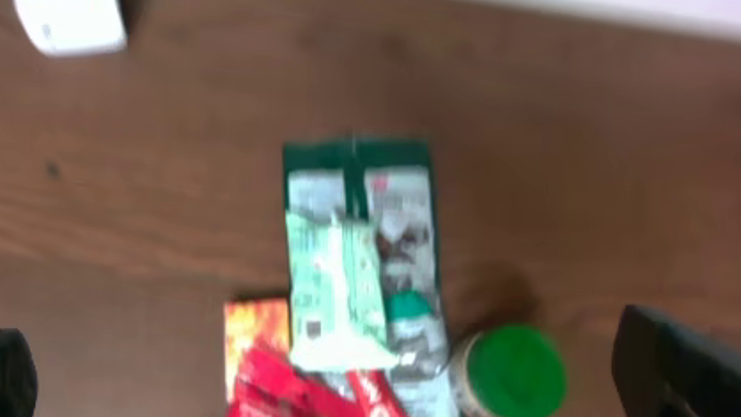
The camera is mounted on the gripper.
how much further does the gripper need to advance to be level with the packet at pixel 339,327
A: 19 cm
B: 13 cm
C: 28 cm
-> C
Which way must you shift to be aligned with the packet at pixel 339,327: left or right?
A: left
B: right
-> B
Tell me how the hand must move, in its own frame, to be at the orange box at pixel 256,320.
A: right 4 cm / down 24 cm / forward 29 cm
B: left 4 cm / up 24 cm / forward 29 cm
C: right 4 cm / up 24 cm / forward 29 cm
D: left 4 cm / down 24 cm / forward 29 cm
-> D
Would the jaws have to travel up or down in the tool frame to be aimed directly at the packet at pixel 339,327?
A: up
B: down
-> B
